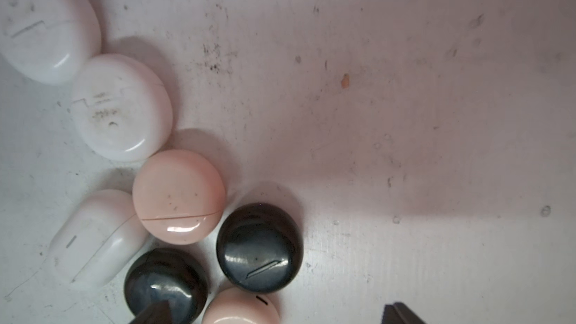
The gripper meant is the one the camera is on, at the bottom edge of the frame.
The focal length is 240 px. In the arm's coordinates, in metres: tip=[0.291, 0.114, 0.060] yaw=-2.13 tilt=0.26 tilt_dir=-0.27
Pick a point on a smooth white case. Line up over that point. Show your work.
Smooth white case: pixel (102, 235)
Where the gripper would land: (287, 270)
Error right in the picture ~ -0.101 m
Error up in the picture ~ 0.016 m
Picture right, in the arm's axes = (cos(yaw), sin(yaw)) = (cos(-2.13), sin(-2.13)) = (-0.531, -0.848)
Picture up, in the arm's axes = (-sin(yaw), cos(yaw)) = (0.848, -0.531)
Move = error right * picture right + error up * picture up = -0.101 * (-0.531, -0.848) + 0.016 * (0.848, -0.531) = (0.067, 0.077) m
Goal = tip + move = (0.291, 0.114) + (0.067, 0.077) = (0.358, 0.191) m
Length of the move = sqrt(0.067**2 + 0.077**2) = 0.102 m
Lined up before the move (within 0.02 m)? 0.102 >= 0.02, so no
